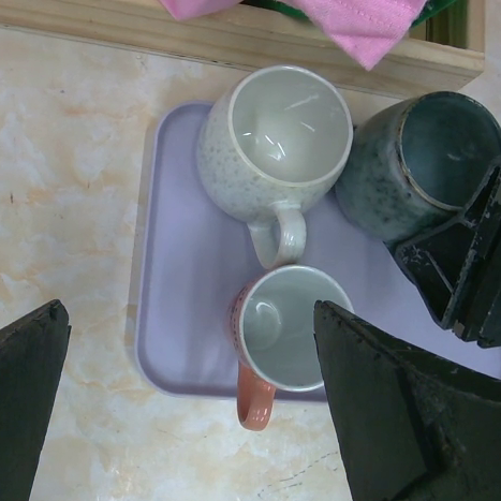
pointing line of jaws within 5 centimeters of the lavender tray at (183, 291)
no
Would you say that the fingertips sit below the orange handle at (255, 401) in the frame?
no
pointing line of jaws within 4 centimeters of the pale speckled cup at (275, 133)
no
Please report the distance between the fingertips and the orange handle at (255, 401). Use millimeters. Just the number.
117
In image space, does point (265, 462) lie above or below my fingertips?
below
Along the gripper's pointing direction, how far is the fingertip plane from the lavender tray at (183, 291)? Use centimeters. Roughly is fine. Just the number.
10
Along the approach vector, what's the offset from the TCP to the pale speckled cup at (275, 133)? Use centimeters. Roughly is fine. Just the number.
20
